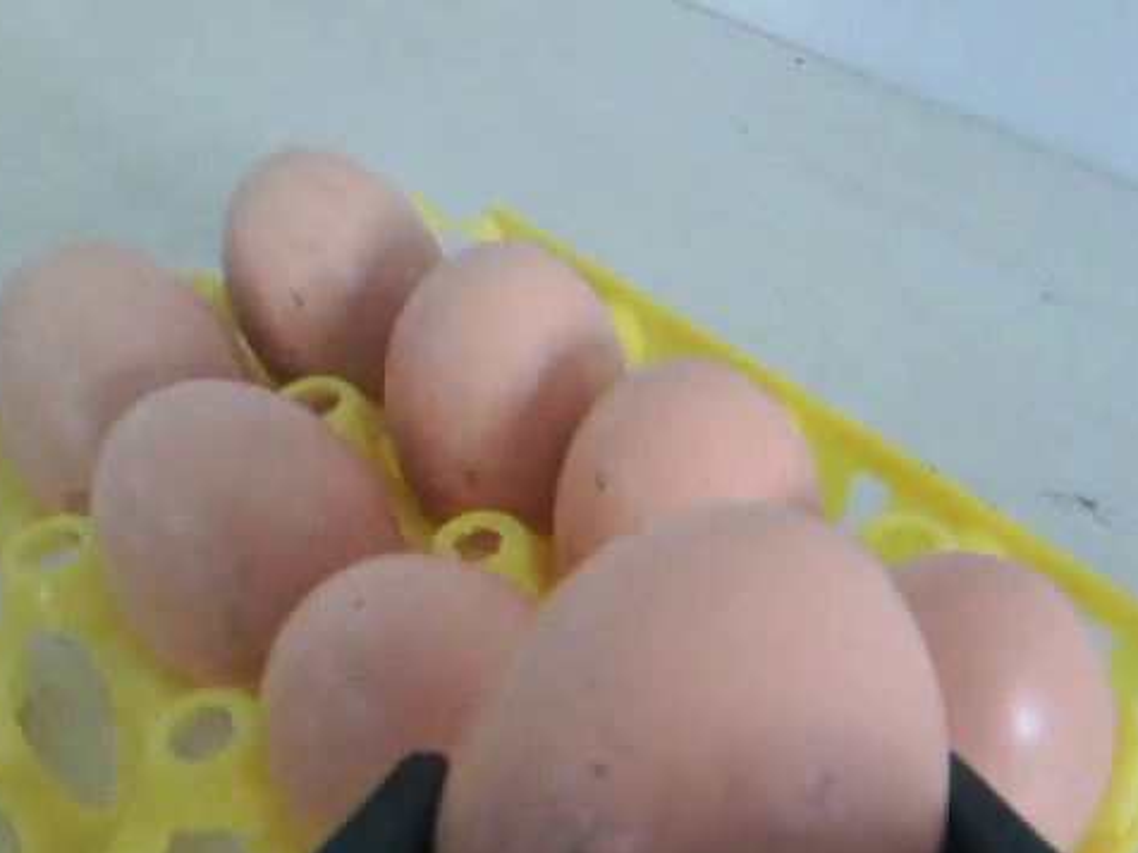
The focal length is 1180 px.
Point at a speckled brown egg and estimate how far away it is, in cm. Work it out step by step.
Location: (333, 249)
Edges: (272, 373), (363, 165)
Apparent size = sqrt((363 - 272)**2 + (373 - 165)**2) = 227 px
Physical size ~ 4.3 cm
Depth = focal length * physical size / apparent size = 1180 * 4.3 / 227 = 22.4 cm
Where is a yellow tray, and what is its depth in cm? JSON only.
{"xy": [194, 777], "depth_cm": 15.6}
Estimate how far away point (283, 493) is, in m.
0.168
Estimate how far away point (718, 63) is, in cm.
39.8
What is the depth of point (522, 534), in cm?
18.6
